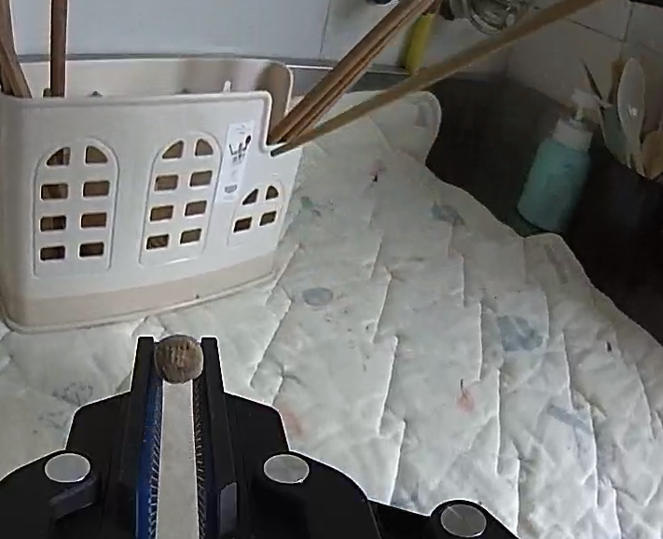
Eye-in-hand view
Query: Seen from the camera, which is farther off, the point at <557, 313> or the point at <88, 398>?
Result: The point at <557, 313>
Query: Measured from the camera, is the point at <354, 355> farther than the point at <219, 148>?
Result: Yes
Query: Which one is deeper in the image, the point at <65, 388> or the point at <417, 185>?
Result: The point at <417, 185>
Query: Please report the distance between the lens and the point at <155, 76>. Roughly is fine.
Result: 0.33 metres
